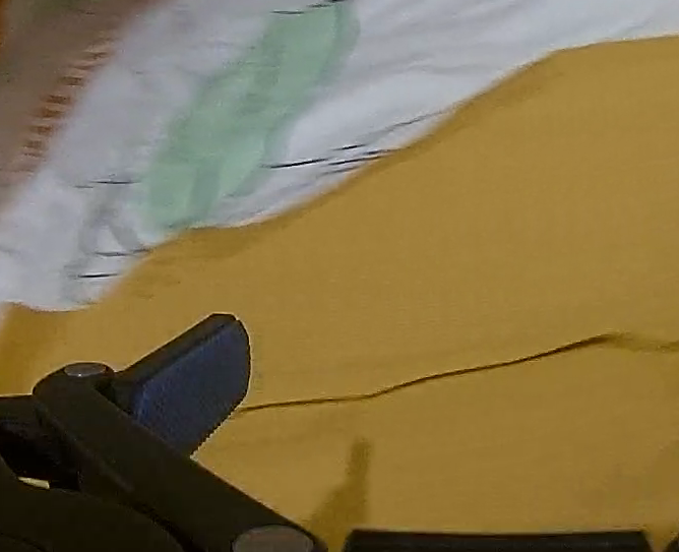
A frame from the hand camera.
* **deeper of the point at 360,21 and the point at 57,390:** The point at 360,21
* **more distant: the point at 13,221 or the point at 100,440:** The point at 13,221
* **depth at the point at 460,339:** 251 mm
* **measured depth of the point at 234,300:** 367 mm
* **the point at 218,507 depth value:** 71 mm
